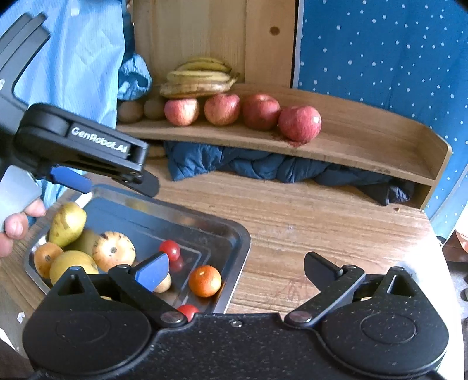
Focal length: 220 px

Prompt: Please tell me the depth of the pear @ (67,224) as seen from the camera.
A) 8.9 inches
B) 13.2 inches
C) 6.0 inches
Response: A

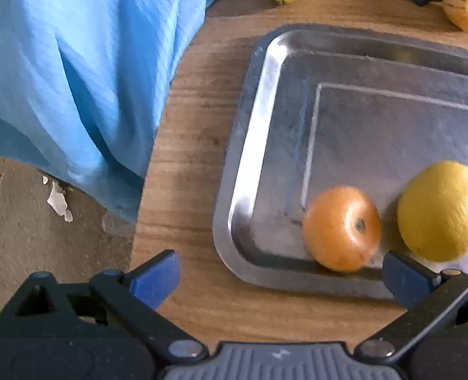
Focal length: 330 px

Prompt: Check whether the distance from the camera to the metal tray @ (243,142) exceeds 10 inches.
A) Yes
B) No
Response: B

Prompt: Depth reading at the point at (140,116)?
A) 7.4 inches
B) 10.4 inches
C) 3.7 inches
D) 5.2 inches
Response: B

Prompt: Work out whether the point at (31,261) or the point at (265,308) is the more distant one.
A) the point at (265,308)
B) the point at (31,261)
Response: B

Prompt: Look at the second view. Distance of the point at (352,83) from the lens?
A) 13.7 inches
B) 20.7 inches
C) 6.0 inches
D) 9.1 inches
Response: D

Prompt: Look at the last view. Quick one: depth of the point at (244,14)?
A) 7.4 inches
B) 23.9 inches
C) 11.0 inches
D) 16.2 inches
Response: C

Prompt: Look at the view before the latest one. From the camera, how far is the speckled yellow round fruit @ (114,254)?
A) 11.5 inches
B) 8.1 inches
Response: B

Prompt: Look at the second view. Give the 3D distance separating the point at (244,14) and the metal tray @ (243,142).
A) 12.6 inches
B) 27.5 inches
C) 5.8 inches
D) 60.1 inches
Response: C

